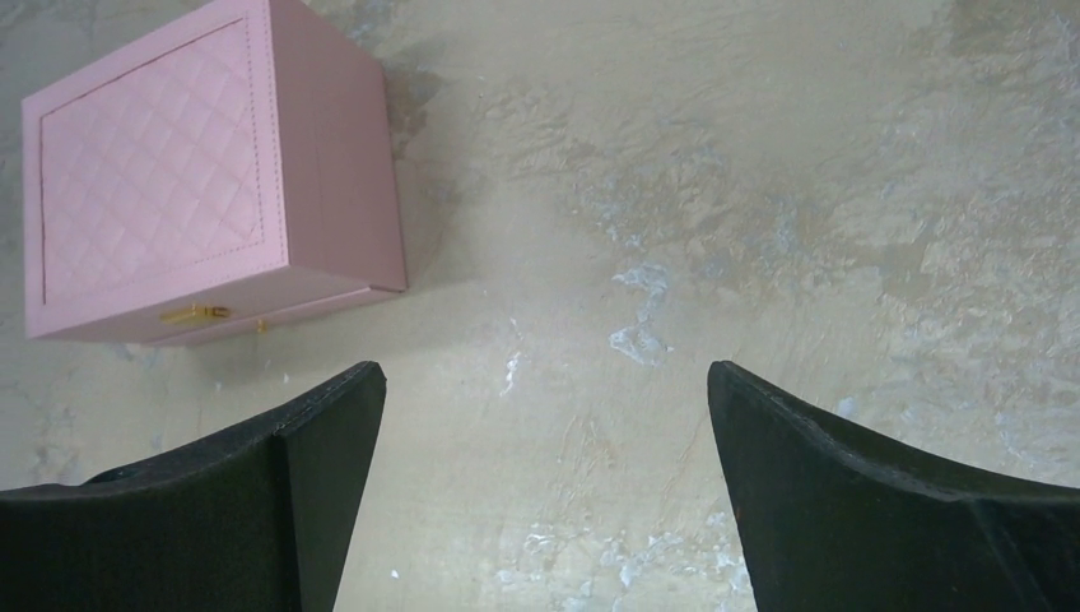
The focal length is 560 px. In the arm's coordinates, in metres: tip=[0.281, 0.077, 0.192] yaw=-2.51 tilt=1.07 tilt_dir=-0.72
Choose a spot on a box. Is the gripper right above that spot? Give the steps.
Box: at (212, 198)
Going straight down, the gripper lands at: (663, 379)
Error right in the picture ≈ -0.231 m
Error up in the picture ≈ 0.101 m
Picture right, in the arm's axes = (cos(yaw), sin(yaw)) = (cos(-2.51), sin(-2.51)) = (-0.807, -0.590)
Picture up, in the arm's axes = (-sin(yaw), cos(yaw)) = (0.590, -0.807)
Move = error right × picture right + error up × picture up = -0.231 × (-0.807, -0.590) + 0.101 × (0.590, -0.807) = (0.246, 0.055) m
Goal = tip + move = (0.281, 0.077) + (0.246, 0.055) = (0.527, 0.132) m
Length of the move = √(0.246² + 0.055²) = 0.252 m
Lined up (within 0.02 m)? 0.252 ≥ 0.02, so no
